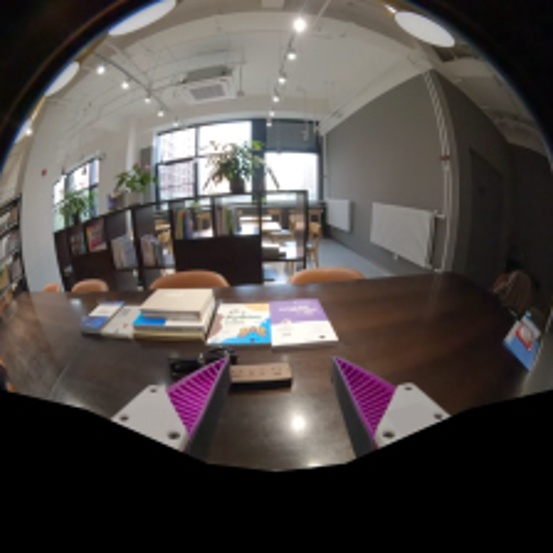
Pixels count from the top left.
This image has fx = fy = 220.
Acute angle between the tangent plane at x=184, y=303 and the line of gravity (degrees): 89
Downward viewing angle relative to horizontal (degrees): 21
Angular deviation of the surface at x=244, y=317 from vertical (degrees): 89
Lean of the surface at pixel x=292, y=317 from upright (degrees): 89
